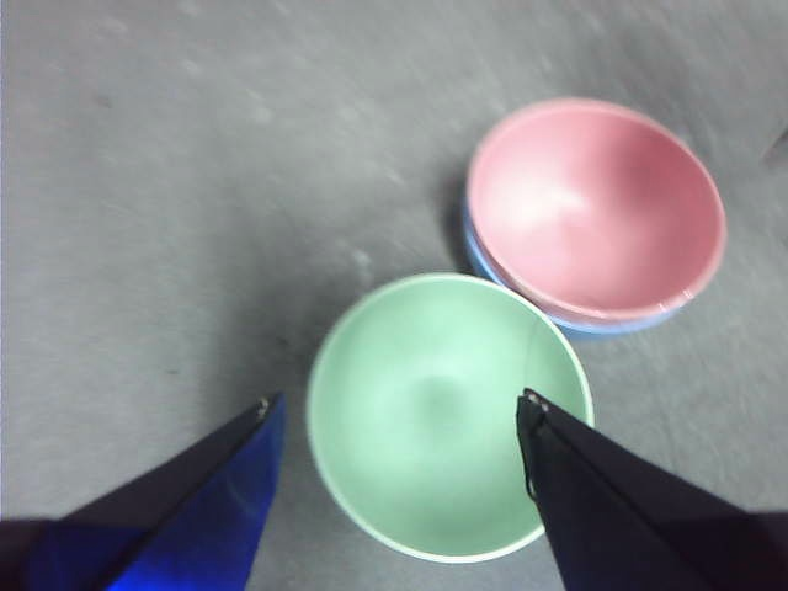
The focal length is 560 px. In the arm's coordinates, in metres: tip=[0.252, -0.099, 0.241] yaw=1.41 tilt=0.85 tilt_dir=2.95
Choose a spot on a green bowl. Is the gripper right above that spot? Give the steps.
Green bowl: at (422, 369)
Where the gripper would land: (393, 510)
Gap right in the picture ≈ 0.019 m
Gap up in the picture ≈ 0.092 m
Picture right, in the arm's axes = (cos(yaw), sin(yaw)) = (cos(1.41), sin(1.41)) = (0.160, 0.987)
Picture up, in the arm's axes = (-sin(yaw), cos(yaw)) = (-0.987, 0.160)
Move = gap right · picture right + gap up · picture up = 0.019 · (0.160, 0.987) + 0.092 · (-0.987, 0.160) = (-0.088, 0.033) m
New position = tip + move = (0.252, -0.099) + (-0.088, 0.033) = (0.164, -0.066) m
Distance to move = √((-0.088)² + 0.033²) = 0.094 m
Lined up (within 0.02 m)? 0.094 ≥ 0.02, so no
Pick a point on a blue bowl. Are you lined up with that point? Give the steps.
Blue bowl: at (579, 331)
Where the gripper would land: (393, 510)
Gap right in the picture ≈ 0.109 m
Gap up in the picture ≈ 0.100 m
Picture right, in the arm's axes = (cos(yaw), sin(yaw)) = (cos(1.41), sin(1.41)) = (0.160, 0.987)
Picture up, in the arm's axes = (-sin(yaw), cos(yaw)) = (-0.987, 0.160)
Move = gap right · picture right + gap up · picture up = 0.109 · (0.160, 0.987) + 0.100 · (-0.987, 0.160) = (-0.081, 0.124) m
New position = tip + move = (0.252, -0.099) + (-0.081, 0.124) = (0.171, 0.025) m
Distance to move = √((-0.081)² + 0.124²) = 0.148 m
Lined up (within 0.02 m)? 0.148 ≥ 0.02, so no
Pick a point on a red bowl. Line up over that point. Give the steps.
Red bowl: at (597, 214)
Where the gripper would land: (393, 510)
Gap right in the picture ≈ 0.152 m
Gap up in the picture ≈ 0.213 m
Picture right, in the arm's axes = (cos(yaw), sin(yaw)) = (cos(1.41), sin(1.41)) = (0.160, 0.987)
Picture up, in the arm's axes = (-sin(yaw), cos(yaw)) = (-0.987, 0.160)
Move = gap right · picture right + gap up · picture up = 0.152 · (0.160, 0.987) + 0.213 · (-0.987, 0.160) = (-0.186, 0.184) m
New position = tip + move = (0.252, -0.099) + (-0.186, 0.184) = (0.066, 0.085) m
Distance to move = √((-0.186)² + 0.184²) = 0.262 m
Lined up before the move (within 0.02 m)? 0.262 ≥ 0.02, so no
